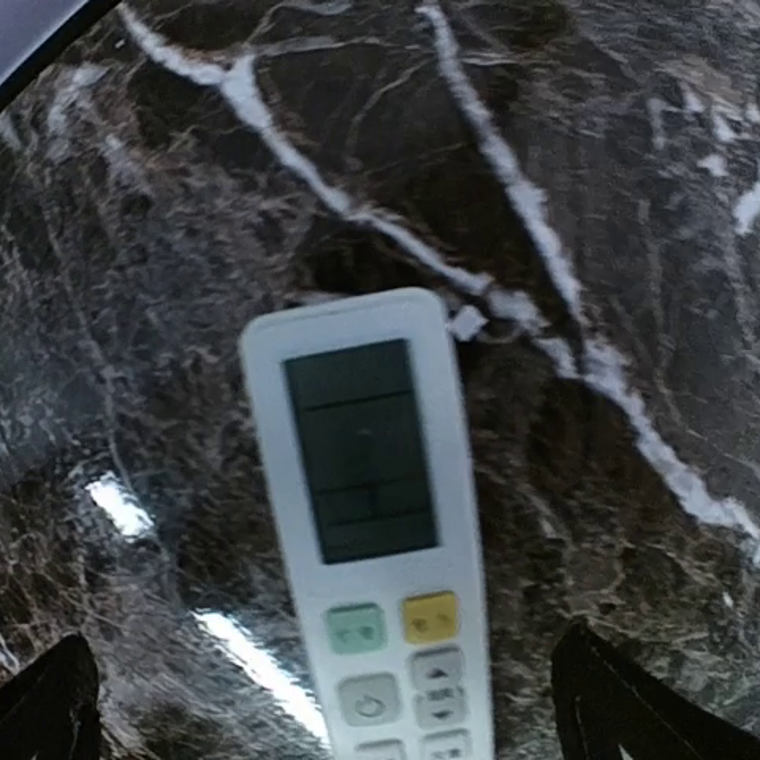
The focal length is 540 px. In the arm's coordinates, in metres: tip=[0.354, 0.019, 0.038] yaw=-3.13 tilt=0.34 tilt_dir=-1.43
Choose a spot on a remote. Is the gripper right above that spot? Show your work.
Remote: at (353, 387)
Spot straight below the gripper: (328, 658)
Offset right in the picture ≈ 0.006 m
Offset up in the picture ≈ 0.053 m
Picture right, in the arm's axes = (cos(yaw), sin(yaw)) = (cos(-3.13), sin(-3.13)) = (-1.000, -0.012)
Picture up, in the arm's axes = (-sin(yaw), cos(yaw)) = (0.012, -1.000)
Move = offset right × picture right + offset up × picture up = 0.006 × (-1.000, -0.012) + 0.053 × (0.012, -1.000) = (-0.005, -0.053) m
Target = tip + move = (0.354, 0.019) + (-0.005, -0.053) = (0.349, -0.034) m
Distance to move = √((-0.005)² + (-0.053)²) = 0.053 m
Lined up (within 0.02 m)? 0.053 ≥ 0.02, so no
